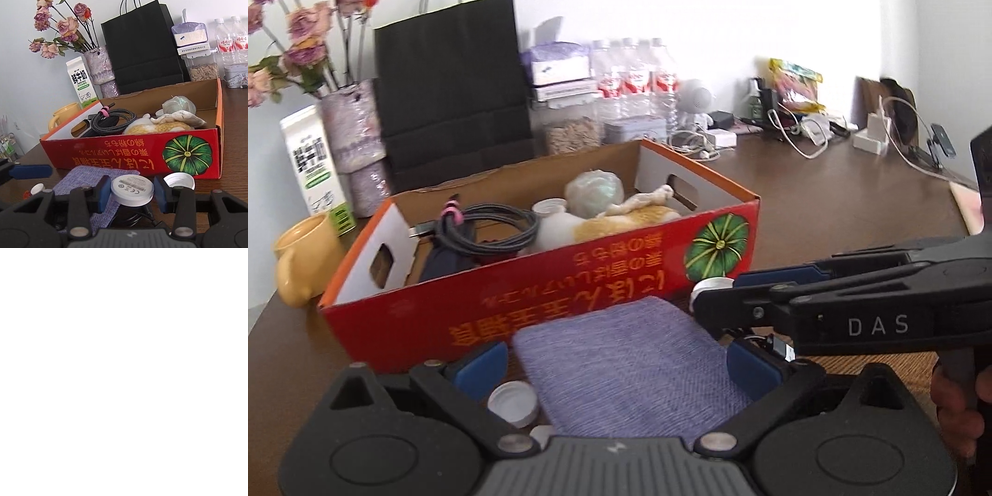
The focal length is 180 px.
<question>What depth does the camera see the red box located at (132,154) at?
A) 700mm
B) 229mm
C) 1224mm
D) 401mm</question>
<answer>B</answer>
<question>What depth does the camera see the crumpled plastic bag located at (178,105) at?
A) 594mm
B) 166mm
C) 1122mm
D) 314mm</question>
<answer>D</answer>
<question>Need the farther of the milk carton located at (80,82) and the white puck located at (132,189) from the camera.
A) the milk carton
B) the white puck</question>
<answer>A</answer>
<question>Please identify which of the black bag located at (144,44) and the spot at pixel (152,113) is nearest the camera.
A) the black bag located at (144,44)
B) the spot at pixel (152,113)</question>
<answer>B</answer>
